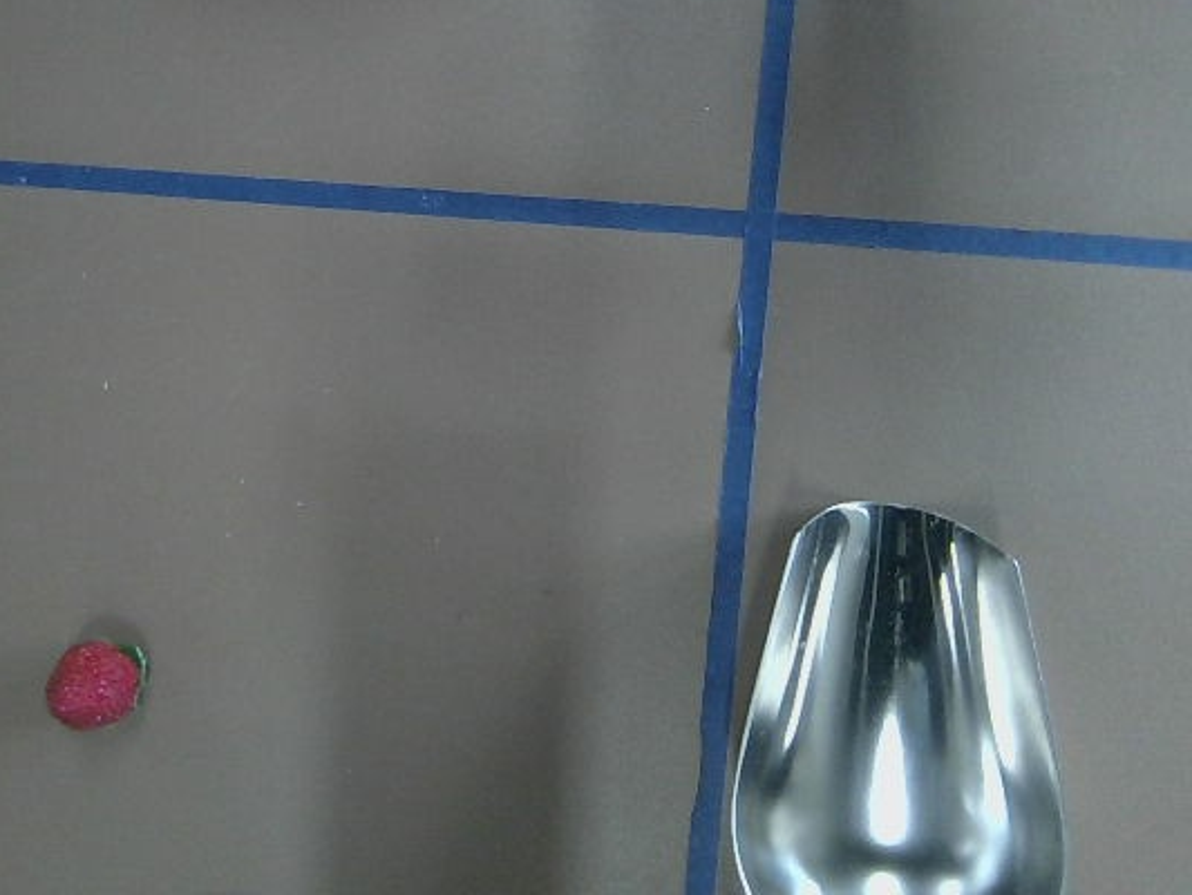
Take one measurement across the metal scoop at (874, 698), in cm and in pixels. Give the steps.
Real size ≈ 9.3 cm
Edges: (750, 698), (1045, 698)
Size in pixels = 1045 - 750 = 295 px
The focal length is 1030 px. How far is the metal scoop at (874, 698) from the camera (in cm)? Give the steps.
Distance = focal length · real size / size in pixels = 1030 · 9.3 / 295 = 32.5 cm
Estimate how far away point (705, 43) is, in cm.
37.7
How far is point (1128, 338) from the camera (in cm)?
34.7
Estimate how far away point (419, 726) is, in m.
0.372
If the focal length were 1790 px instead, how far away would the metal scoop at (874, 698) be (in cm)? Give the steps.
Distance = focal length · real size / size in pixels = 1790 · 9.3 / 295 = 56.4 cm
